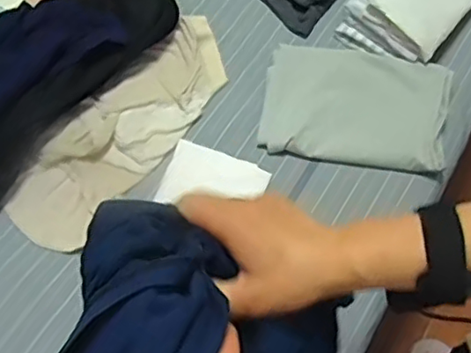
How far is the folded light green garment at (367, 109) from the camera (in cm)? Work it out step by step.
Edge pixels: (265, 92), (447, 115)
Actual span ~ 26.9 cm
Apparent span = sqrt((447 - 265)**2 + (115 - 92)**2) = 183 px
Focal length ~ 620 px
Distance = focal length * actual span / apparent span = 620 * 26.9 / 183 = 91.1 cm
